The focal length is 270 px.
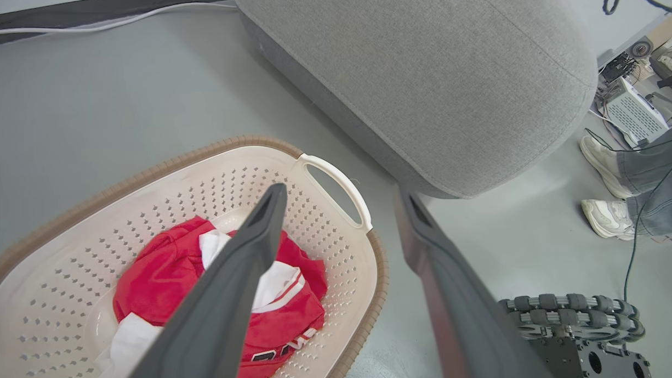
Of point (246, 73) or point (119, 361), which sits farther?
point (246, 73)

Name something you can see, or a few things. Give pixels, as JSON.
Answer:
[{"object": "cable", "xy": [83, 30]}]

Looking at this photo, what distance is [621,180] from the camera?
810 millimetres

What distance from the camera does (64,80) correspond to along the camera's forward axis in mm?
319

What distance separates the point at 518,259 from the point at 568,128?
31.3 cm

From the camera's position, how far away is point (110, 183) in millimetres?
295

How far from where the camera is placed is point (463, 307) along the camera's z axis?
0.06 m

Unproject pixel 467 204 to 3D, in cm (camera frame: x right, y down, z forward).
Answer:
(25.4, 3.0, 52.2)

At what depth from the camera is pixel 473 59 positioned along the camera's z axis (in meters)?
0.28

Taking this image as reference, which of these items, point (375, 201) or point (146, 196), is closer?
point (146, 196)

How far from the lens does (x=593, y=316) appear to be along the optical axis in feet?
0.99

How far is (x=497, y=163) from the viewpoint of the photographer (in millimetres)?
320

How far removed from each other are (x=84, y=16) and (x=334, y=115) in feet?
1.33

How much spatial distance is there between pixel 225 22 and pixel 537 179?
0.82 m

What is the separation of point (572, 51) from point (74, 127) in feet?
1.86

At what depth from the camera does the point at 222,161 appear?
25.1cm

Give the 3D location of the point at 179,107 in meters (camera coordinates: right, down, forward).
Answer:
(-0.229, -0.120, 0.378)
